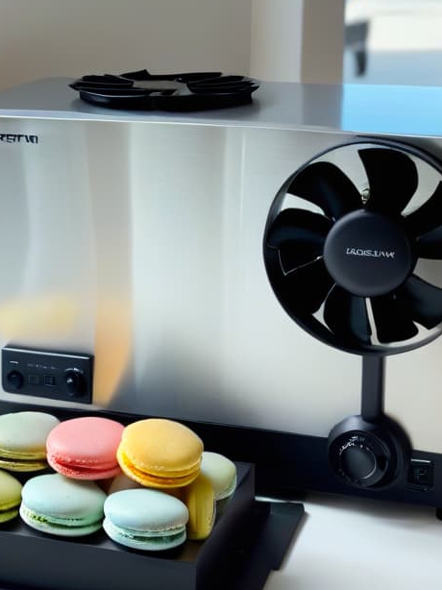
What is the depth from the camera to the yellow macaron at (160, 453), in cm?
77.1
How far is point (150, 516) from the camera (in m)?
0.740
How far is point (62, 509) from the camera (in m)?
0.760
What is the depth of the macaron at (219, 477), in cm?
81.4
